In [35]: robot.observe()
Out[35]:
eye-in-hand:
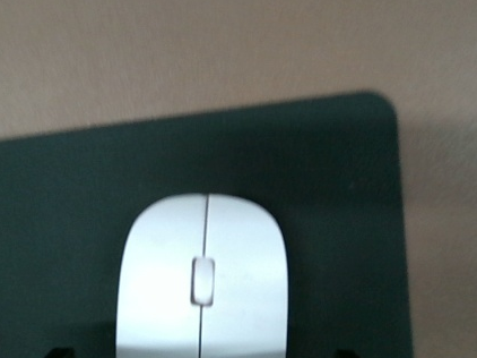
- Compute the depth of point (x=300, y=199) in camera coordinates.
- 16.0 centimetres
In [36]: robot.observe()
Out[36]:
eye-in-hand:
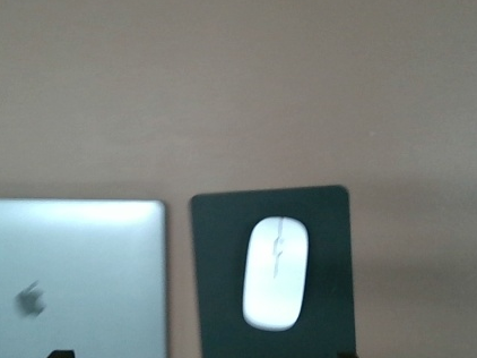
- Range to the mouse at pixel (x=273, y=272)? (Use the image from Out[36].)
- 43.1 centimetres
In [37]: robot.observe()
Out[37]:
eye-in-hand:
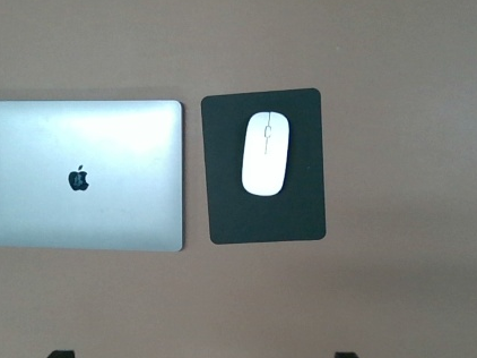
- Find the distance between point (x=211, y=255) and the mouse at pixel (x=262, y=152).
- 16.5 centimetres
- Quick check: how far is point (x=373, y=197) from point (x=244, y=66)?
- 25.2 centimetres
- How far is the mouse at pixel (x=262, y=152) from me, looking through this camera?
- 59.5 centimetres
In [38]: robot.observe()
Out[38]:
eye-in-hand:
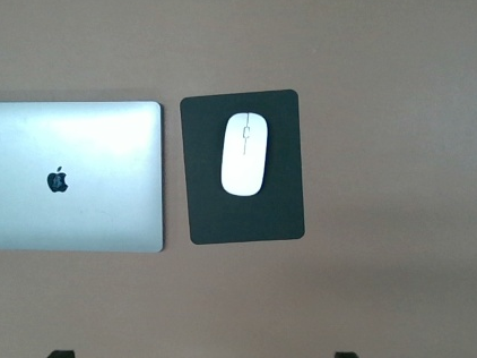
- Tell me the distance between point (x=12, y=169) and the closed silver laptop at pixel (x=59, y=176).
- 6.9 centimetres
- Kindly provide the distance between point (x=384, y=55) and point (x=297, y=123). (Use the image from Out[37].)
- 14.4 centimetres
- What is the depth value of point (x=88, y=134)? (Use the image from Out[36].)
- 46.2 centimetres
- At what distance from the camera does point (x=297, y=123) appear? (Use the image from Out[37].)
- 60.8 centimetres
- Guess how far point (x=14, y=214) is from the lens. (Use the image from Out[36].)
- 46.4 centimetres
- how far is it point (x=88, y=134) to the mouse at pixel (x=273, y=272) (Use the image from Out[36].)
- 24.0 centimetres
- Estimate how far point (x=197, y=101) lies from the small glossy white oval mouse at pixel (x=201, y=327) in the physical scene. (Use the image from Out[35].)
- 7.9 centimetres
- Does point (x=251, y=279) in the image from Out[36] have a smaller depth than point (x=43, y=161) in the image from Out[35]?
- No
